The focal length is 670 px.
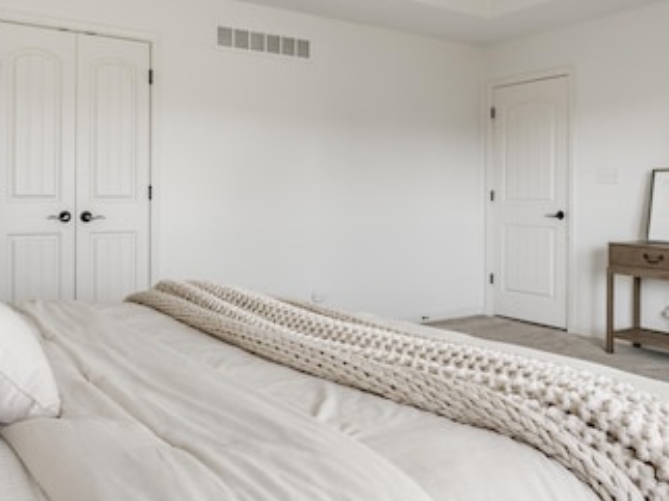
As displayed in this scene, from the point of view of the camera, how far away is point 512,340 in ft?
16.0

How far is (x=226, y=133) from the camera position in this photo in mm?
4450

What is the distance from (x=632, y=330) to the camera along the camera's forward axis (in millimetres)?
4535

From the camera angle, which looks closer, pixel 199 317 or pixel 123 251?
pixel 199 317

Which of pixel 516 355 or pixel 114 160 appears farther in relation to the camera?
pixel 114 160

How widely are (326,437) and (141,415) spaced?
0.38 metres

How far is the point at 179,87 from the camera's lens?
4.24 metres

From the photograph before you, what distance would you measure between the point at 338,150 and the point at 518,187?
1583mm

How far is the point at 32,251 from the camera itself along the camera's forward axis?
12.6 ft

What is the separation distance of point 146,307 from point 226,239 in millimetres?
2010

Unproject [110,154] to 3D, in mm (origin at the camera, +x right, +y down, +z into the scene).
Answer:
(-1368, -595, 4018)

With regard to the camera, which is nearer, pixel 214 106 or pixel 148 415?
pixel 148 415

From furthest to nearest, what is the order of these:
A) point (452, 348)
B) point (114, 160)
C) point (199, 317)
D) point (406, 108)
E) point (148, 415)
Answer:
point (406, 108)
point (114, 160)
point (199, 317)
point (452, 348)
point (148, 415)

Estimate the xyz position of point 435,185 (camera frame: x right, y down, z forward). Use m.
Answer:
(0.83, -0.55, 5.50)

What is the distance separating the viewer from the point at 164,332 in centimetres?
208

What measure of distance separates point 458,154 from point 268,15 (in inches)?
79.2

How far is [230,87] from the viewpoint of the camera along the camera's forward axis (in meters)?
4.45

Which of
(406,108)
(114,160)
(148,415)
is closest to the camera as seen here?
(148,415)

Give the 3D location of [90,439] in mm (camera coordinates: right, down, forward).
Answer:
(-379, 290, 1055)

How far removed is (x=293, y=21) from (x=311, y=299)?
2.01 m

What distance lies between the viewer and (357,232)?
511cm

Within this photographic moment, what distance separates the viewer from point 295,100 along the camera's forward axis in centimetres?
474

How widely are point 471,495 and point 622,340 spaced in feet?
13.5
